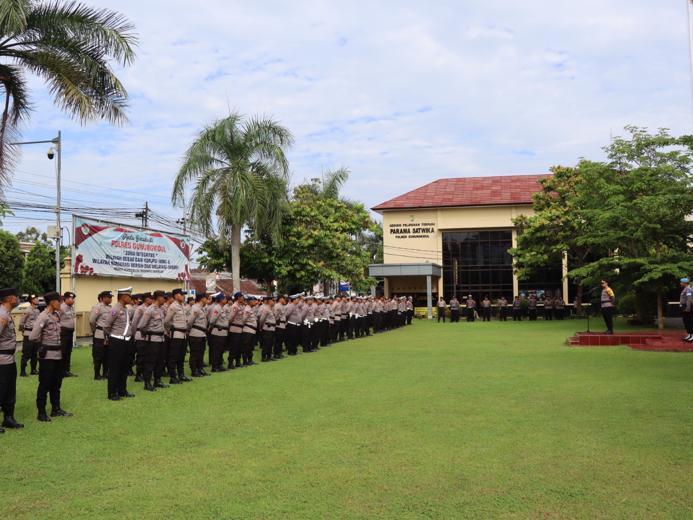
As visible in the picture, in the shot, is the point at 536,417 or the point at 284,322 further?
the point at 284,322

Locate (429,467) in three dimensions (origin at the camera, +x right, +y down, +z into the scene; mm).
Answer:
(701, 1755, 5178)

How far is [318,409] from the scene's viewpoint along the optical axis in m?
7.75

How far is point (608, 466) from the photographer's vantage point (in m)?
5.13

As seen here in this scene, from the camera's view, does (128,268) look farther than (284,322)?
Yes

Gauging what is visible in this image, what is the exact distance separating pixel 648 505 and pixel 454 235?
39604 mm

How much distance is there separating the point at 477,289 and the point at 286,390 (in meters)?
34.7

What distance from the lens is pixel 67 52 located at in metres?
14.0

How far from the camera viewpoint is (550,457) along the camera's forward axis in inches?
213

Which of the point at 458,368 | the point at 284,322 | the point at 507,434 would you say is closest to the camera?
the point at 507,434

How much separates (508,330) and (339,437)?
1813 centimetres

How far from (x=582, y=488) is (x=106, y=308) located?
9.15m

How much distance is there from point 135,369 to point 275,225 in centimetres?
1068

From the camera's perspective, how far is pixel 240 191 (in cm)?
2051

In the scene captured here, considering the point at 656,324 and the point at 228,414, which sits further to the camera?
the point at 656,324

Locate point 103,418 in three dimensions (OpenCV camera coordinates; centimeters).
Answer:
(-296, 193, 745)

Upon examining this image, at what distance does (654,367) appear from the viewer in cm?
1117

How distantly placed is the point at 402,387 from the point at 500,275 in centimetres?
3415

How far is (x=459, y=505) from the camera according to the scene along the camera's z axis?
4315 millimetres

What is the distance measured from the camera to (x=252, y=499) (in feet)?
14.7

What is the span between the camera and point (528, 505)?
4297mm

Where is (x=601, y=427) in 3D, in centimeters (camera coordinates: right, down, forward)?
(269, 177, 647)

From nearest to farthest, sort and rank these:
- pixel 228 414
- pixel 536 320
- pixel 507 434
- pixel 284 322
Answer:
pixel 507 434
pixel 228 414
pixel 284 322
pixel 536 320
